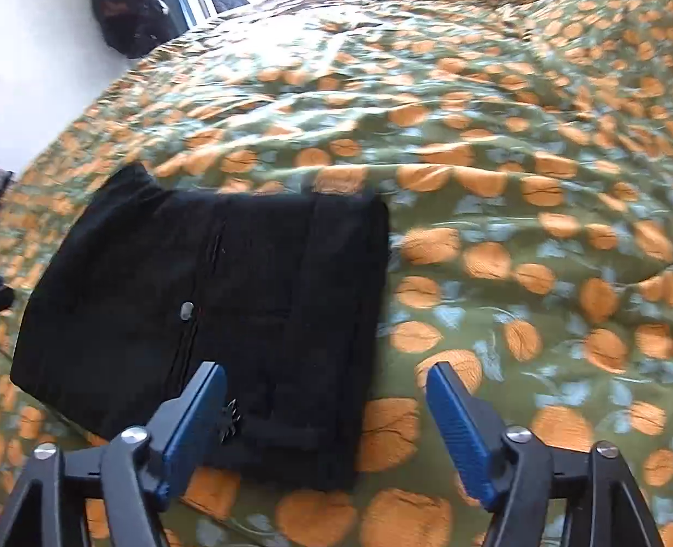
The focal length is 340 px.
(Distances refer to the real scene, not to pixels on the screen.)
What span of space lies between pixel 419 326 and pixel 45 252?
54.1 centimetres

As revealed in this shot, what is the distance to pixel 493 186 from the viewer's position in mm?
276

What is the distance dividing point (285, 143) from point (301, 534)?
1.213 feet

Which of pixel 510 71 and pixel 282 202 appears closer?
pixel 282 202

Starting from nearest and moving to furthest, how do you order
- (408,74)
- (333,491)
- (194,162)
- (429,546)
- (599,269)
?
1. (429,546)
2. (333,491)
3. (599,269)
4. (194,162)
5. (408,74)

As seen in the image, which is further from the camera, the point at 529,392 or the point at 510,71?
the point at 510,71

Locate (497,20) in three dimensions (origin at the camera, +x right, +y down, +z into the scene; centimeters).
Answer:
(41.0, -63.3, 59.2)

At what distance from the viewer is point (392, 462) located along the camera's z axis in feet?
0.561

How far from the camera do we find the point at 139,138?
0.492 meters

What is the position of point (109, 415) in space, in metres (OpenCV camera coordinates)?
(-0.159, 0.099, 0.181)

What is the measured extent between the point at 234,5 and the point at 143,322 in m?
3.412

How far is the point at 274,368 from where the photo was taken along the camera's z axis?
7.55 inches

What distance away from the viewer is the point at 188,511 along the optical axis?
0.162 meters

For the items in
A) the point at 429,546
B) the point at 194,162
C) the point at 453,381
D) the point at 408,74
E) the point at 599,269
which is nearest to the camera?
the point at 453,381

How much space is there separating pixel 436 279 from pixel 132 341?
0.235 m

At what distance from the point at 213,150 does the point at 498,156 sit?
33.4 cm

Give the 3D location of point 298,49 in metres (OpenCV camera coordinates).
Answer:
(-0.076, -0.484, 0.607)

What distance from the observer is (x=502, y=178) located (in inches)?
10.91

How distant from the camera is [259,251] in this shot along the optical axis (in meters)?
0.228

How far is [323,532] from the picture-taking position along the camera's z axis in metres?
0.149

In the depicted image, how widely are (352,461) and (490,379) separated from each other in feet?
0.327

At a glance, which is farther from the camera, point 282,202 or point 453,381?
point 282,202

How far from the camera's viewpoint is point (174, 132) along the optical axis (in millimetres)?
454
